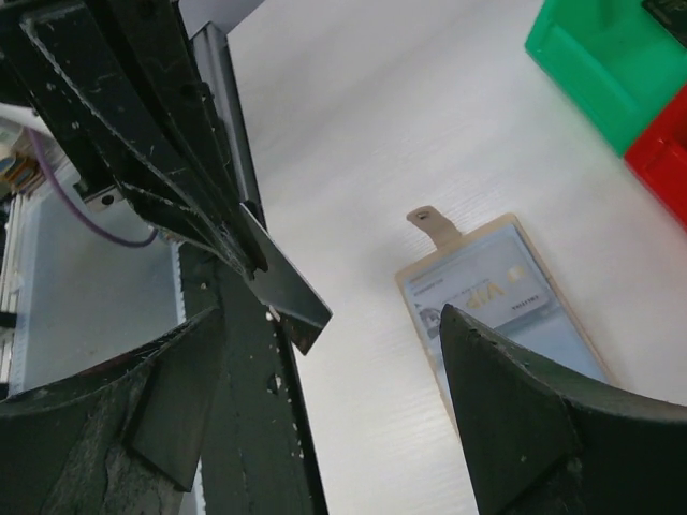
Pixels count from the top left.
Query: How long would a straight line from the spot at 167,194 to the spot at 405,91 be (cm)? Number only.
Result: 28.3
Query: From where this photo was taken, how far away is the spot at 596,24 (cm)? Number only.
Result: 30.5
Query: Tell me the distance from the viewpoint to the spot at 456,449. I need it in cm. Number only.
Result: 28.7
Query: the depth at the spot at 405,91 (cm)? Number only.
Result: 40.3
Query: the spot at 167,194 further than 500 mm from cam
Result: no
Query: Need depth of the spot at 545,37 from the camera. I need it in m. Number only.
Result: 0.297
